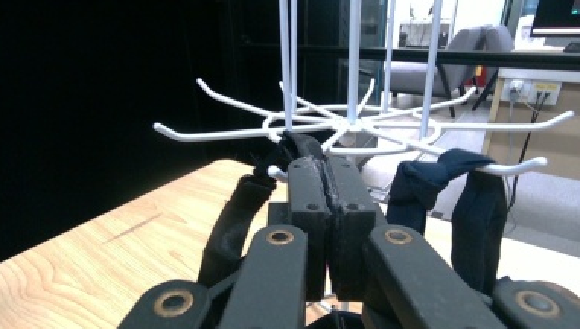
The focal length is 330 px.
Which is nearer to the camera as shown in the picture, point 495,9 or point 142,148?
point 142,148

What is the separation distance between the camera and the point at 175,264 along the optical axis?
0.388m

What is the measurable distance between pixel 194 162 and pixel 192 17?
1.831 ft

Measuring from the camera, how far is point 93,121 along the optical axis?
40.28 inches

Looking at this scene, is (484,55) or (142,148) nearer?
(484,55)

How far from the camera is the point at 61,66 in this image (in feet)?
3.028

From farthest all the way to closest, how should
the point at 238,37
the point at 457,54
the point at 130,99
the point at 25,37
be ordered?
the point at 238,37 > the point at 130,99 > the point at 457,54 > the point at 25,37

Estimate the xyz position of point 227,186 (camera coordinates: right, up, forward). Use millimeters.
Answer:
(-105, -38, 561)

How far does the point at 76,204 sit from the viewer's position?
104.4 cm

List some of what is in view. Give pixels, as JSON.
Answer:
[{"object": "black strap", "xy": [233, 215]}, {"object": "dark blue strap", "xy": [458, 204]}]

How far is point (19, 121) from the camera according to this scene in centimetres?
87.1

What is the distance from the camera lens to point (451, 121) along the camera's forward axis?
292.2cm

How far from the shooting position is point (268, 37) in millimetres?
1361

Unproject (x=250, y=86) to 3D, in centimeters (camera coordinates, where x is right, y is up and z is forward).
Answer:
(-17.3, 34.4, 146.1)

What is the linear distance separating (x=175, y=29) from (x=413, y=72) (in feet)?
7.830

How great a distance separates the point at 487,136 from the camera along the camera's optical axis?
1.314 metres

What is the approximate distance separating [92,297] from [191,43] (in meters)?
1.093

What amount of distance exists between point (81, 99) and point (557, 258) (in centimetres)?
114.9
